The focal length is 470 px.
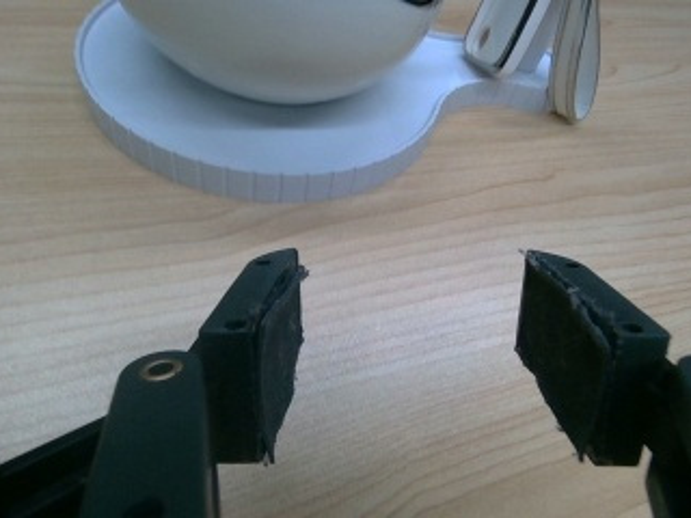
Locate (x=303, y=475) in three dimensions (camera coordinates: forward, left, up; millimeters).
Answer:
(130, 12, -60)

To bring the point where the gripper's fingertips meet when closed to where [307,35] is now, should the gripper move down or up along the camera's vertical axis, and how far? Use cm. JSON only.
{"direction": "up", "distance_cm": 7.9}

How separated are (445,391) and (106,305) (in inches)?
4.42

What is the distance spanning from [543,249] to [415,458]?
109 mm

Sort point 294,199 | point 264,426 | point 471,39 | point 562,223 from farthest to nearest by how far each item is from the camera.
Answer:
point 471,39
point 562,223
point 294,199
point 264,426

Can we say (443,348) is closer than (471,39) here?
Yes

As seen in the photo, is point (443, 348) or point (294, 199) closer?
point (443, 348)

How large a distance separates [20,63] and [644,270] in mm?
291

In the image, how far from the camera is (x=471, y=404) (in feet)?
0.494

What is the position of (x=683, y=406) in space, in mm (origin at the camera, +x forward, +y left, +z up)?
(61, -46, -20)

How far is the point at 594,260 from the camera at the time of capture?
7.84 inches

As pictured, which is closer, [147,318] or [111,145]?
[147,318]

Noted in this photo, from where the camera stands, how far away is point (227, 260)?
0.168 m

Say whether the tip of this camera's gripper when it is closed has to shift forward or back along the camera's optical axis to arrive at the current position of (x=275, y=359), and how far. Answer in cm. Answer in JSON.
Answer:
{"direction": "back", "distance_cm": 3.1}

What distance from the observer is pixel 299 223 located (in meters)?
0.184

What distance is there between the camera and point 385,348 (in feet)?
0.518

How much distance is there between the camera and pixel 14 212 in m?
0.165

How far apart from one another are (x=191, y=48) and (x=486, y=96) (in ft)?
0.528

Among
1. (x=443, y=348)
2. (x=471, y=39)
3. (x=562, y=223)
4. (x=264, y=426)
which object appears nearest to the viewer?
(x=264, y=426)

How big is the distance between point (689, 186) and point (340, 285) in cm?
21.0

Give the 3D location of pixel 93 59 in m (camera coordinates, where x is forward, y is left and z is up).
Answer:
(0.201, 0.106, 0.085)

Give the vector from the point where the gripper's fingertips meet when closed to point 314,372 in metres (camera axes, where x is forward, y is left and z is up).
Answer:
(0.037, 0.025, -0.029)

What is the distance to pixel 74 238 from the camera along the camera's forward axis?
0.534ft

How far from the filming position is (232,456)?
7.6cm

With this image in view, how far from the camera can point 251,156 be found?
182 mm

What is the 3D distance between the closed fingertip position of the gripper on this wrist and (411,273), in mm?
67

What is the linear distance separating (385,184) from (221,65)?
8.1 cm
